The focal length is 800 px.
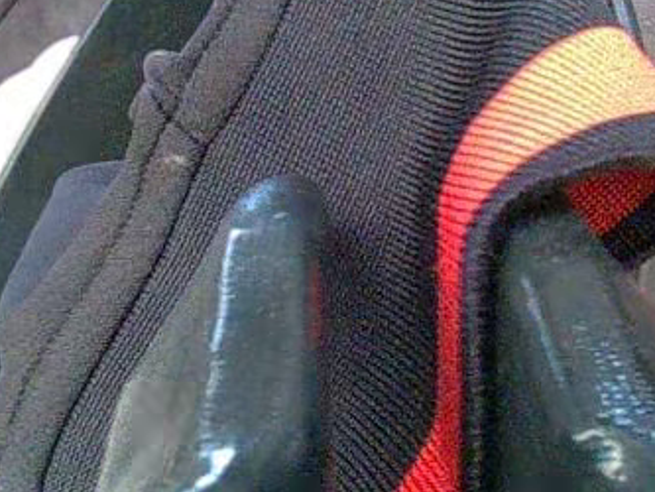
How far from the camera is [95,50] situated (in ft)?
1.266

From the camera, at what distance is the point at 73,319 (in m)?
0.140

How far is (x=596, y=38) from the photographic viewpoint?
9.0cm

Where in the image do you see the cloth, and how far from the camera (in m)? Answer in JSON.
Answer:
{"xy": [372, 6], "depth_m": 0.114}

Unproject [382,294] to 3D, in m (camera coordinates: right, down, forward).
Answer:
(0.006, 0.006, 0.092)

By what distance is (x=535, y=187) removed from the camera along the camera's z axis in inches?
3.17

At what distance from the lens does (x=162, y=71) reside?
0.135 metres

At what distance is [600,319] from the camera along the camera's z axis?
63mm

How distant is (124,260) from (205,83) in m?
0.033

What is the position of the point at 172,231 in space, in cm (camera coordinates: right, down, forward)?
(-2.6, -0.2, 13.2)

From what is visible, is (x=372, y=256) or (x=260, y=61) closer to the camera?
(x=372, y=256)

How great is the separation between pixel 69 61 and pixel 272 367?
1.185 ft

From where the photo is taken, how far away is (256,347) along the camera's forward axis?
64mm

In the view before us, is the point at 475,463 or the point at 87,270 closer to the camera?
the point at 475,463

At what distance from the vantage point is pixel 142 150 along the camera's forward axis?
0.450 ft

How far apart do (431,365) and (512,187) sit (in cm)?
2.1

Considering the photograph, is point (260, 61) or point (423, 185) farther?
point (260, 61)
